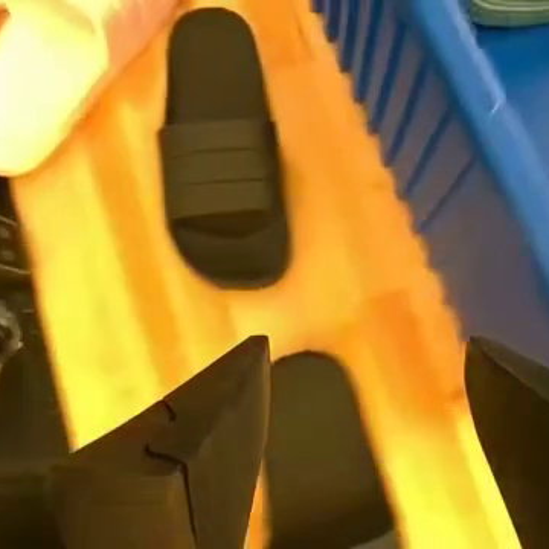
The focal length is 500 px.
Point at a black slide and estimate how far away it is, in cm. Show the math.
Position in the image: (218, 136)
Edge pixels: (160, 154), (278, 143)
Size in pixels = sqrt((278 - 160)^2 + (154 - 143)^2) = 119 px
True size ≈ 8.5 cm
Distance from the camera = focal length * true size / size in pixels = 500 * 8.5 / 119 = 35.7 cm
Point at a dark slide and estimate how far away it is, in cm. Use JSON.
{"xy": [327, 497], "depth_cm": 33.7}
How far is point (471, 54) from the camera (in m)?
0.214
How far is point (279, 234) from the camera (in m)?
0.371
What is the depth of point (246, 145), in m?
0.352
